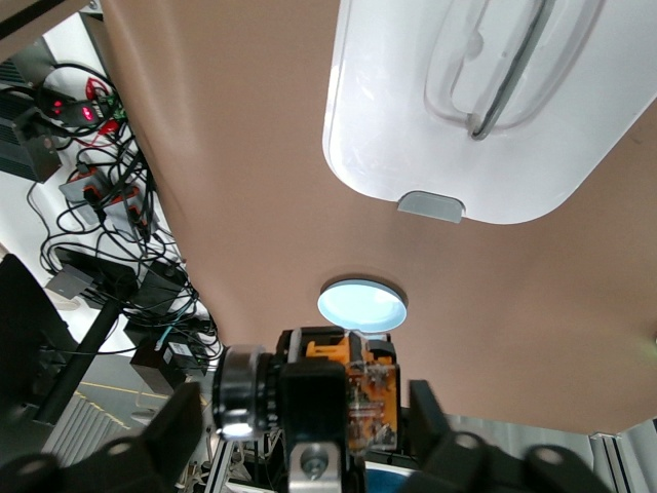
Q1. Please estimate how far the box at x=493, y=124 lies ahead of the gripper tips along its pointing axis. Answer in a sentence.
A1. Projected onto the approach axis, the distance from the fingertips to the box at x=493, y=124 comes to 13.5 centimetres.

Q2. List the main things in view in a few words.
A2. White lidded container, light blue round object, tangled black cables, black boxes, gripper, brown surface

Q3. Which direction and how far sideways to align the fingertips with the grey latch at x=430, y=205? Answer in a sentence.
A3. The sideways correction needed to align the end effector with the grey latch at x=430, y=205 is 11.2 centimetres right.

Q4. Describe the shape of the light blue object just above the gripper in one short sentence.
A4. It looks round, appearing as an oval from this angle.

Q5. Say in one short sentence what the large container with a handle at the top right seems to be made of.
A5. It seems to be made of plastic.

